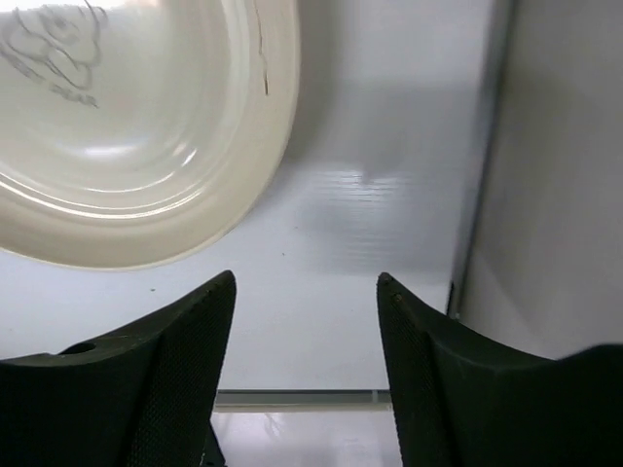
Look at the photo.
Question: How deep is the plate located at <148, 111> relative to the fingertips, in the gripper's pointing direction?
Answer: I'd say 2.6in.

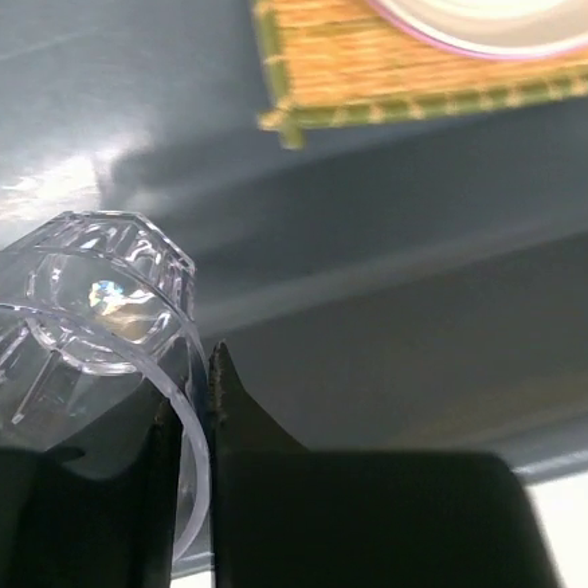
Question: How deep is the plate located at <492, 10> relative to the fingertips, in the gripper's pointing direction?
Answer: I'd say 6.1in.

